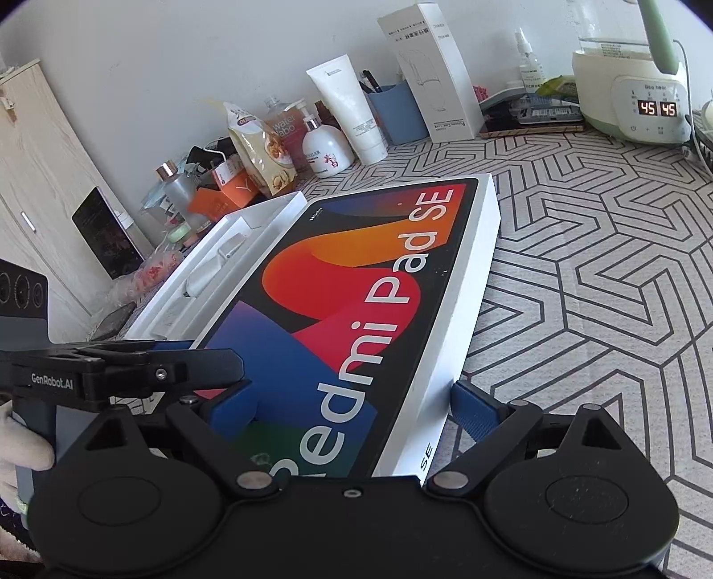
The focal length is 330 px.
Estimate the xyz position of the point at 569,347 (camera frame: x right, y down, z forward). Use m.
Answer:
(0.119, 0.020, 0.153)

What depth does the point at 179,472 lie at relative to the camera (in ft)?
0.178

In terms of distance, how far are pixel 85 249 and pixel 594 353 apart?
132.7cm

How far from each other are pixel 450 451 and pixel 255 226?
0.455 m

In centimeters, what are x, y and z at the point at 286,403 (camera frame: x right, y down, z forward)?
(-2.7, 3.9, 13.3)

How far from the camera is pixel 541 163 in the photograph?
0.956 ft

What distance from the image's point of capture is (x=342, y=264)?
186mm

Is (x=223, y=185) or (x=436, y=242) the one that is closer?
(x=436, y=242)

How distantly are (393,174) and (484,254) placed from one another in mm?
302

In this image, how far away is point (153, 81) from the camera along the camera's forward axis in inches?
23.45

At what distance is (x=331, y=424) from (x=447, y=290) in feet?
0.243

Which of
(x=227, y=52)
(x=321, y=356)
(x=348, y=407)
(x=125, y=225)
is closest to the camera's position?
(x=348, y=407)

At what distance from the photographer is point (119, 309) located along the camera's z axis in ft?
1.924

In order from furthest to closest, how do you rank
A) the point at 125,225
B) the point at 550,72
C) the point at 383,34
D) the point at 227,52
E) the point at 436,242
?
the point at 125,225 → the point at 227,52 → the point at 383,34 → the point at 550,72 → the point at 436,242

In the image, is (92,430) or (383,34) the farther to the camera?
(383,34)

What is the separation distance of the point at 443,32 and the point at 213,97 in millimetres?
540

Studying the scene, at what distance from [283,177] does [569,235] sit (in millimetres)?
453

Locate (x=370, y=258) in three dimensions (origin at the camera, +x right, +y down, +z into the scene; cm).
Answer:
(1.0, -2.8, 17.8)

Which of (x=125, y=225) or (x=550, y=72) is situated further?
(x=125, y=225)

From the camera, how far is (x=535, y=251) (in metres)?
0.212

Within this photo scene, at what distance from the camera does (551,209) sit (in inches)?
9.24

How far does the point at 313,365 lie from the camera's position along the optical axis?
0.142 meters

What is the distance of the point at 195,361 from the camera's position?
0.137 meters
